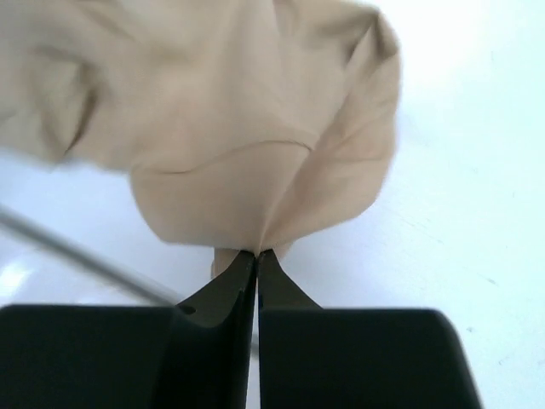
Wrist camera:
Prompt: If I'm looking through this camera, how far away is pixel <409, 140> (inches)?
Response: 10.2 in

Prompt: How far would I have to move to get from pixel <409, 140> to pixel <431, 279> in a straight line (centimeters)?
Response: 12.8 cm

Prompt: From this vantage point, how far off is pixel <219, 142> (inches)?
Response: 9.8 in

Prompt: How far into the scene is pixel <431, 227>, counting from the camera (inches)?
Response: 11.1 in

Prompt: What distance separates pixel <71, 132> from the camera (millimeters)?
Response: 264 mm

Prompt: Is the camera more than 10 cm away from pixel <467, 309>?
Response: Yep

